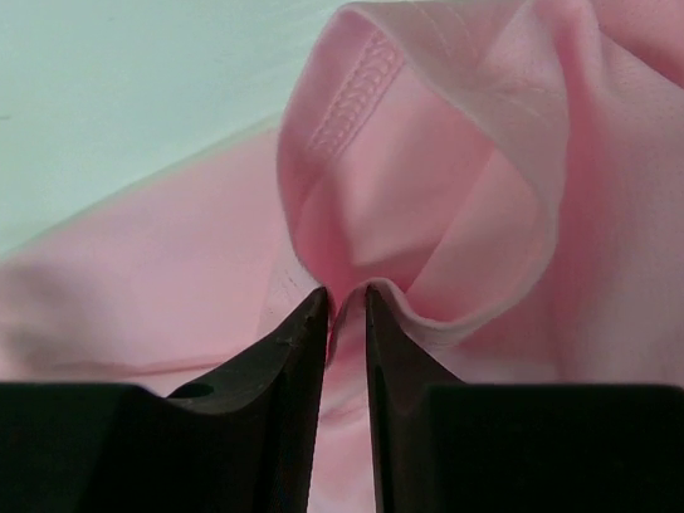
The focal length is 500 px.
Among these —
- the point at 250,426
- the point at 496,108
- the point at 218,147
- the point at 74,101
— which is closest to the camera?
the point at 250,426

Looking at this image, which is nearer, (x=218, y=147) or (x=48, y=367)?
(x=218, y=147)

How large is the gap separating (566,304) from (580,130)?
4.5 cm

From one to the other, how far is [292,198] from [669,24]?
0.109 metres

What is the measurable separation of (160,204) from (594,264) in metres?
0.167

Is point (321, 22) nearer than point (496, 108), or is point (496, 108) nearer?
point (496, 108)

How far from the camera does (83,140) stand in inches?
8.79

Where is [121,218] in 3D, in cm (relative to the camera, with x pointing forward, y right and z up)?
(22.6, -10.0, 1.7)

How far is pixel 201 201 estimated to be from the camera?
19.5 cm

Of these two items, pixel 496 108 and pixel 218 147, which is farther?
pixel 218 147

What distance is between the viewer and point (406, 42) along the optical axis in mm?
121

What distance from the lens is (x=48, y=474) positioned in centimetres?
3.2

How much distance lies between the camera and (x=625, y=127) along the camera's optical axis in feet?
0.343

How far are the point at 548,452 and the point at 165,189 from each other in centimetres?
19.7

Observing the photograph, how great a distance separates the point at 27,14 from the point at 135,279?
0.406ft

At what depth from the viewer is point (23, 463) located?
32 mm

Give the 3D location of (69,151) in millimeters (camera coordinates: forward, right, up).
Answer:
(232, -127, 49)

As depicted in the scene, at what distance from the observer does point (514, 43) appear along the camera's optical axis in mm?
110

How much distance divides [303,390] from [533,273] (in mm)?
67

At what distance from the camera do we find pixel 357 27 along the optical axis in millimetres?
130

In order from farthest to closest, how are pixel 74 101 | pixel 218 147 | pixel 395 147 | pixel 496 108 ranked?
pixel 74 101 → pixel 218 147 → pixel 395 147 → pixel 496 108

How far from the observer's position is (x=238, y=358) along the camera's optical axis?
9.6 cm

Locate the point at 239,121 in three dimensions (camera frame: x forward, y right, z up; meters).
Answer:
(0.172, -0.036, 0.047)
